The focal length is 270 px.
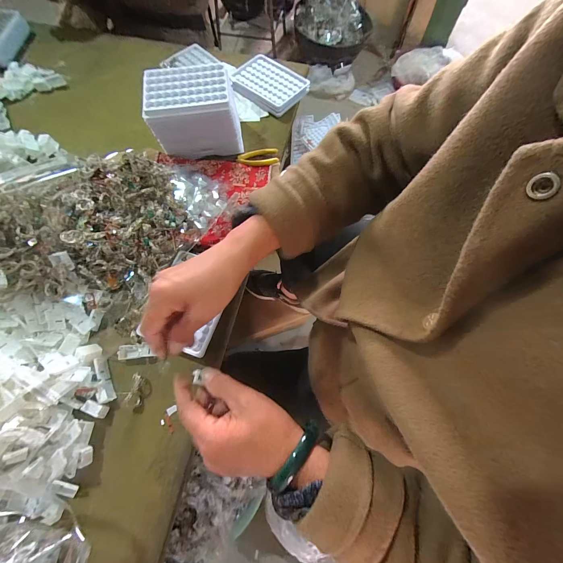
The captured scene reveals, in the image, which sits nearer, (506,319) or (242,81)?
(506,319)

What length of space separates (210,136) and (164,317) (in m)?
0.315

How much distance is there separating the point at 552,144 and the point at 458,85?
13.6 centimetres

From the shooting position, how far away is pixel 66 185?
375 millimetres

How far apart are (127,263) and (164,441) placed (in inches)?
9.10

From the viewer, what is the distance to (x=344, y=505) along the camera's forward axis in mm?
210

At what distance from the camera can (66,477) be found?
29.8 centimetres

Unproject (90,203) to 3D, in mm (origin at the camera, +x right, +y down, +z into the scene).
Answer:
(-249, -102, 355)

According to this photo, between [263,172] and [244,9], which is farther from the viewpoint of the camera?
[244,9]

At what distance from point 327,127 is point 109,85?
0.685 metres

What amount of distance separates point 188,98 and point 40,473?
49.3 centimetres

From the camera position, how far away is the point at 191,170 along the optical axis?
44.5cm

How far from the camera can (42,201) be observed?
13.92 inches

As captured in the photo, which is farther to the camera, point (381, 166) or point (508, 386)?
point (381, 166)

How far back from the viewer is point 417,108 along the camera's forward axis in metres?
0.237

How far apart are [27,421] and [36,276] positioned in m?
0.168

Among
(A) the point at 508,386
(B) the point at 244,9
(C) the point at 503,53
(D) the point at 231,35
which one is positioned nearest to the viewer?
(A) the point at 508,386

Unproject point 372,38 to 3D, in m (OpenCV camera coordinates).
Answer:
(0.507, -1.354, 1.513)

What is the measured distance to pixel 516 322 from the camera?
145 millimetres

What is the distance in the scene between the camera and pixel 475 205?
18.3 cm

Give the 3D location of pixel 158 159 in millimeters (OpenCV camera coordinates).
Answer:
(-202, -200, 447)

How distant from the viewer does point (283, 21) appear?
1.643 meters

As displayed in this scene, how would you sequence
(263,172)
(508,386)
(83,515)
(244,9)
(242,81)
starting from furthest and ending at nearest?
(244,9)
(242,81)
(263,172)
(83,515)
(508,386)
